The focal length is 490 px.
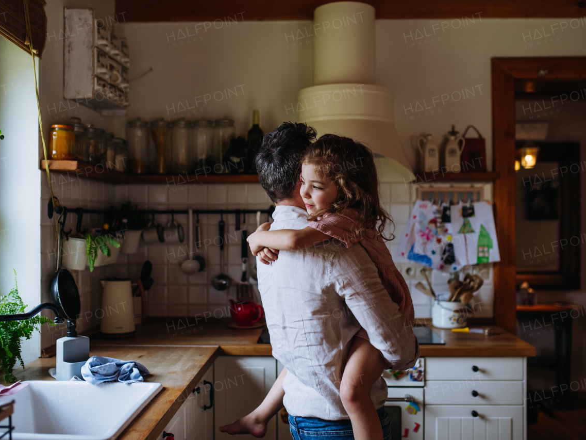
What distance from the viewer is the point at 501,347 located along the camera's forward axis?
2.17 metres

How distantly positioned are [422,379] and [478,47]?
1.79 meters

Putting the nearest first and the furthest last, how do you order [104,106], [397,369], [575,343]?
[397,369], [104,106], [575,343]

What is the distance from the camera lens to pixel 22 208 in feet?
6.19

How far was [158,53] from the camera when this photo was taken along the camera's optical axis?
2.73 metres

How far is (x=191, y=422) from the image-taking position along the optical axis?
5.77ft

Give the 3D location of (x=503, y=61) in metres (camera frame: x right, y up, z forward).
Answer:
(1.15, 0.86, 2.70)

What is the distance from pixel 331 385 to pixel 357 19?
1.96 m

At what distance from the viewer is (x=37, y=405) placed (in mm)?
1492

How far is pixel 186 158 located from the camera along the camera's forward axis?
2.63 metres

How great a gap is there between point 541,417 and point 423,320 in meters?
1.68

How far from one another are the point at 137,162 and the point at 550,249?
3.51 meters

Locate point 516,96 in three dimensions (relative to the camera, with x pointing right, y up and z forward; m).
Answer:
(1.66, 0.92, 3.68)

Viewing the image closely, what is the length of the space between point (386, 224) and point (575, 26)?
1.49 meters

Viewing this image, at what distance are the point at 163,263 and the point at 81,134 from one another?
89cm

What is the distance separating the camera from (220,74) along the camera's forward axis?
2.73 metres

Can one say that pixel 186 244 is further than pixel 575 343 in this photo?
No

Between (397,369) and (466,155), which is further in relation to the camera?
(466,155)

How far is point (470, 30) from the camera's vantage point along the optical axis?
271 cm

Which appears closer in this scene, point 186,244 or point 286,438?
point 286,438

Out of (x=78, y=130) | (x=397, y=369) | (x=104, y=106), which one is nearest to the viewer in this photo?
(x=397, y=369)

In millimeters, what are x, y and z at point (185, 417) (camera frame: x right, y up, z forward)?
(-365, -667, 1658)

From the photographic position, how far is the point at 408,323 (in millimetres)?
1193
